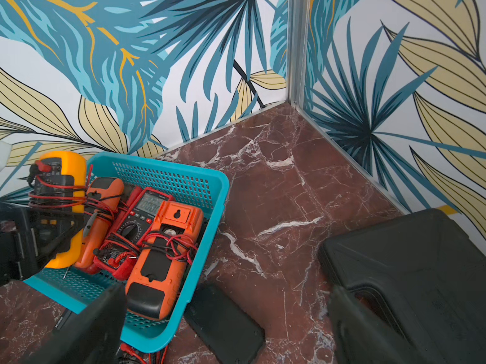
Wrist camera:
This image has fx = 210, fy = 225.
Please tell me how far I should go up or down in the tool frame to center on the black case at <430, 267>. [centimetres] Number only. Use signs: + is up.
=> -13.5
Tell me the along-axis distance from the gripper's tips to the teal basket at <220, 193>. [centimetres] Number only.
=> 24.8
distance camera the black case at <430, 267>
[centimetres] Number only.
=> 27.5
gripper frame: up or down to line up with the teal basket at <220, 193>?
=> down
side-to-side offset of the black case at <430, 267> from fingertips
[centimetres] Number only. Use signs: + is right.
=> 27.1
